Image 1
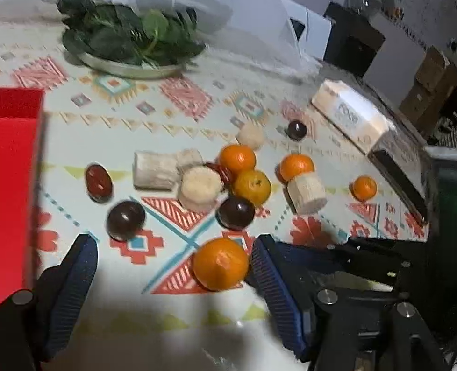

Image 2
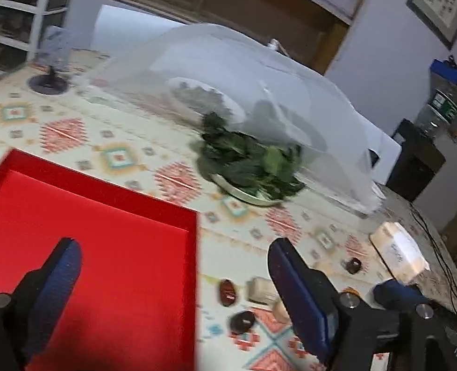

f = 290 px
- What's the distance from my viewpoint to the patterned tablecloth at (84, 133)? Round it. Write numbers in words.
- thirty-nine centimetres
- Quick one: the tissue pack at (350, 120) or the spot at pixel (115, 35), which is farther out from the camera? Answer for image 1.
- the tissue pack at (350, 120)
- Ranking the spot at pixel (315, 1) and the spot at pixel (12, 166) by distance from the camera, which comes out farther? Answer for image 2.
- the spot at pixel (315, 1)
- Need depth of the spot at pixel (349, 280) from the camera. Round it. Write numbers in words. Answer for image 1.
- twenty-five centimetres
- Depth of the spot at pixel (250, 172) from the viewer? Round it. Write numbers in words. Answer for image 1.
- twenty-four centimetres
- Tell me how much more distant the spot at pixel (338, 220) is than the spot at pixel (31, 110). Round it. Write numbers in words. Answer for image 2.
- twenty-one centimetres
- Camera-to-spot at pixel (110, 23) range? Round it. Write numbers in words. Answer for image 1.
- thirty centimetres
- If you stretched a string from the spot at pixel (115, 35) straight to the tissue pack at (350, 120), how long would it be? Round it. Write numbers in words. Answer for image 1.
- thirty-eight centimetres
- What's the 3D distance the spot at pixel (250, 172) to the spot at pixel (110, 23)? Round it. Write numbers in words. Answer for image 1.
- twenty-six centimetres
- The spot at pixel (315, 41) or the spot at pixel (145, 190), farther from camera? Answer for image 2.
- the spot at pixel (315, 41)
